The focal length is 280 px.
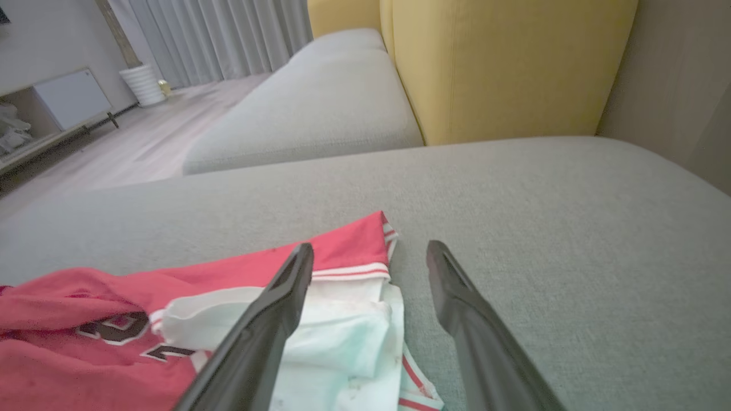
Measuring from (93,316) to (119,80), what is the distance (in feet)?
12.550

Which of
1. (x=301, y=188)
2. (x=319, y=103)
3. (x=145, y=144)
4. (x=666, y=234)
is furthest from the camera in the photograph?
(x=145, y=144)

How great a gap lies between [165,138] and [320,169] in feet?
6.939

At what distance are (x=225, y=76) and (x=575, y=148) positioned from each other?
4146mm

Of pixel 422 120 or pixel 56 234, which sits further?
pixel 422 120

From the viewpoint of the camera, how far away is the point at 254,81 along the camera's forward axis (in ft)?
10.206

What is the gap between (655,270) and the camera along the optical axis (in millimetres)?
209

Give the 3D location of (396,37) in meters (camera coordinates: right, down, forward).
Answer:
(0.126, -0.787, 1.147)

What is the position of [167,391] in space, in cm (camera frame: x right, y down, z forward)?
(-11.9, 9.9, 16.4)

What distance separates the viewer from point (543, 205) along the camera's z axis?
0.280 meters

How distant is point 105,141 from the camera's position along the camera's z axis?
2.120 m

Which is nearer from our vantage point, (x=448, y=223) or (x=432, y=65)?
(x=448, y=223)

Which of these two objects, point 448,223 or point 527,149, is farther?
point 527,149

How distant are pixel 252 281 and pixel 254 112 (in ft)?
2.139

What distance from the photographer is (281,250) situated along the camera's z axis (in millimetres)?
251

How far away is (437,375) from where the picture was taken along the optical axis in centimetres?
17.4

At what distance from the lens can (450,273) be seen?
90 millimetres

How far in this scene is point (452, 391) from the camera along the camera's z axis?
166mm

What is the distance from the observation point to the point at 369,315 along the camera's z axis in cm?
16.9

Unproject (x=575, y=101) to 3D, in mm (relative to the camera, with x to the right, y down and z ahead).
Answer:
(369, -222, 482)

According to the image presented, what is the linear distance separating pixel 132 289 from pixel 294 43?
3860mm

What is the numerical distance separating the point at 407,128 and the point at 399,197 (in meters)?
0.363

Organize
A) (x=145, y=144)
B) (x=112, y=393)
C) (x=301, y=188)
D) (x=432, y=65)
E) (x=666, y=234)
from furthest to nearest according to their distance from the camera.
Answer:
(x=145, y=144) > (x=432, y=65) > (x=301, y=188) > (x=666, y=234) > (x=112, y=393)
